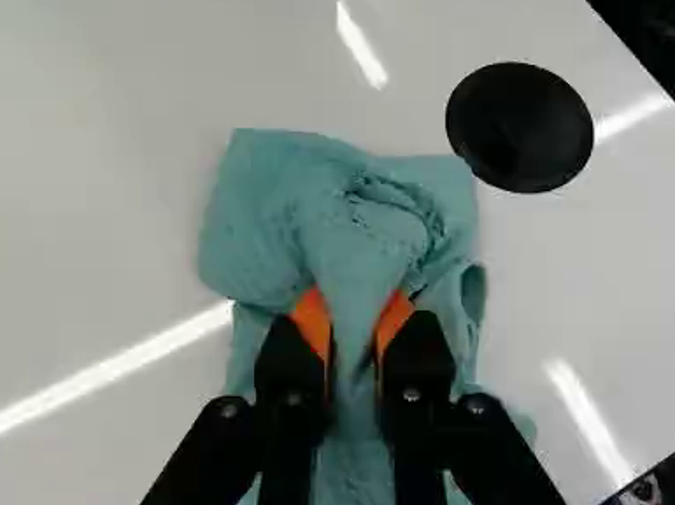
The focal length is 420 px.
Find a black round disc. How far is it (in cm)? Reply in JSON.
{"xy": [519, 125], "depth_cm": 25.6}
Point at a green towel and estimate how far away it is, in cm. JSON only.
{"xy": [309, 211], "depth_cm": 18.9}
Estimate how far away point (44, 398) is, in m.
0.206
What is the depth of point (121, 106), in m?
0.258
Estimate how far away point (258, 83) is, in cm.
26.4
